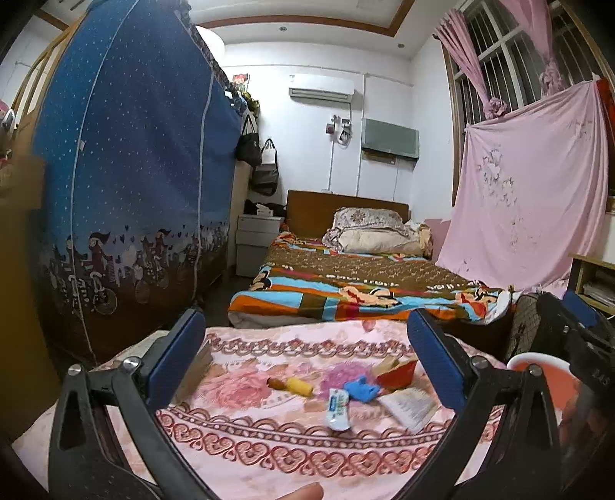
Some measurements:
### distance from camera to the blue fabric wardrobe located at (134, 173)? Measure in metres. Leave out the unit.
0.63

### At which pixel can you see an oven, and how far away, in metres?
not in frame

